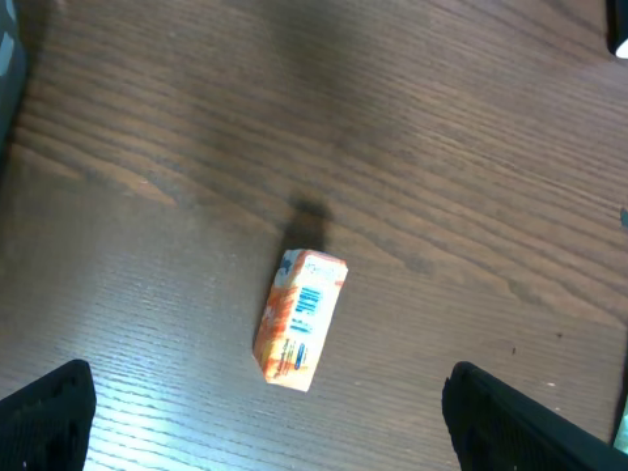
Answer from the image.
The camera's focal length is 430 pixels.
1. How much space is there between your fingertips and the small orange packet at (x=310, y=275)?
The fingertips are 13.9 centimeters from the small orange packet at (x=310, y=275).
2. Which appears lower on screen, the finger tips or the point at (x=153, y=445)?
The point at (x=153, y=445) is lower in the photo.
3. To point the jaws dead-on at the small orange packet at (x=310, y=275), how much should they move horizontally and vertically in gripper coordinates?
The alignment correction needed for the small orange packet at (x=310, y=275) in the tool frame is 2.5 centimeters right and 4.9 centimeters down.
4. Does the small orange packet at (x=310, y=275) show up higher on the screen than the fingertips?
Yes.
